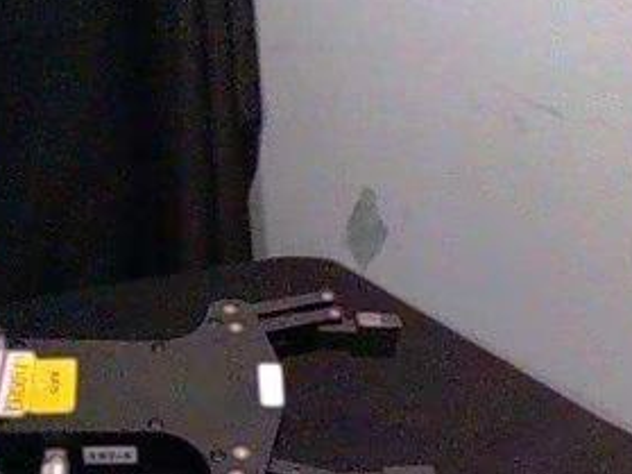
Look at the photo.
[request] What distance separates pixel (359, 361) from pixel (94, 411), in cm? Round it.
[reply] roughly 36 cm
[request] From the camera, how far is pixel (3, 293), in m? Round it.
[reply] I'd estimate 0.91 m.
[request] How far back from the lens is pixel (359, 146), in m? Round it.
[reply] Maybe 0.79 m.
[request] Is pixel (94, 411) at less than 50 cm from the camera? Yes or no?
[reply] yes
